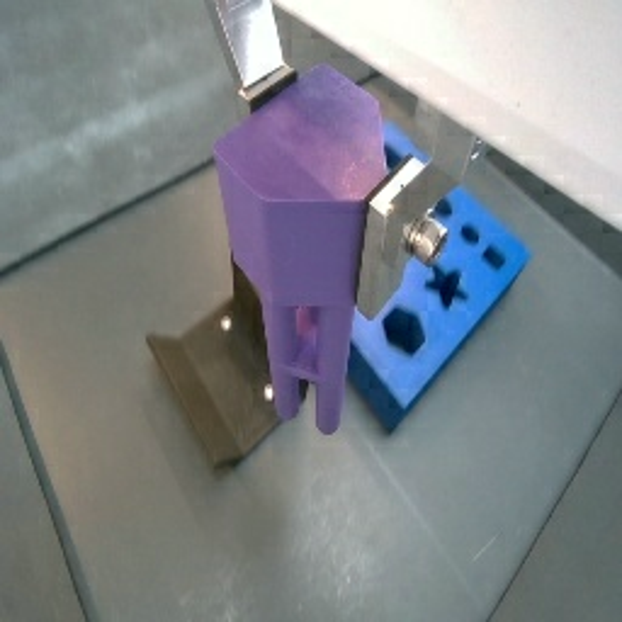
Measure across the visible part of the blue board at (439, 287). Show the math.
Physical size ≈ 22.8 cm
Edges: (358, 389), (495, 219)
Size in the image = √((495 − 358)² + (389 − 219)²) = 218 px
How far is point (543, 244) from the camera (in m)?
0.507
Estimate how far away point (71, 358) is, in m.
0.380
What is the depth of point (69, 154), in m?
0.439
